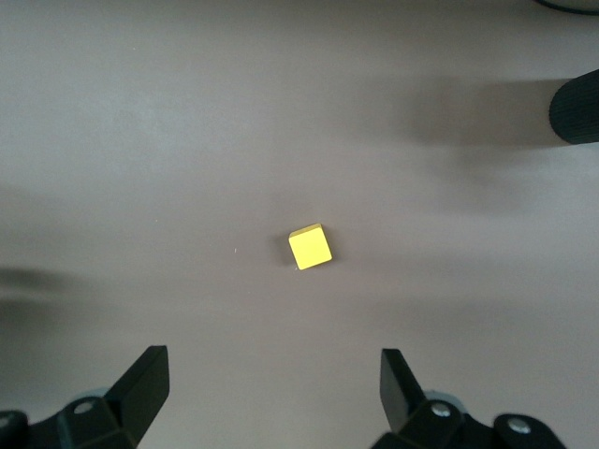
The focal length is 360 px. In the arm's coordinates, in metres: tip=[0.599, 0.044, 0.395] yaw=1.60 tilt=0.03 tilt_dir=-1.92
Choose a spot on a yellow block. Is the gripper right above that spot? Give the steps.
Yellow block: pixel (309, 243)
Spot straight below the gripper: (299, 242)
Gap right in the picture: about 0.014 m
Gap up in the picture: about -0.001 m
Picture right, in the arm's axes = (cos(yaw), sin(yaw)) = (cos(1.60), sin(1.60)) = (-0.029, 1.000)
Picture up, in the arm's axes = (-sin(yaw), cos(yaw)) = (-1.000, -0.029)
Move = gap right * picture right + gap up * picture up = 0.014 * (-0.029, 1.000) + (-0.001) * (-1.000, -0.029) = (0.001, 0.014) m
New position = tip + move = (0.599, 0.044) + (0.001, 0.014) = (0.600, 0.058) m
Distance to move = sqrt(0.001^2 + 0.014^2) = 0.014 m
Lined up (within 0.02 m)? 0.014 < 0.02, so yes
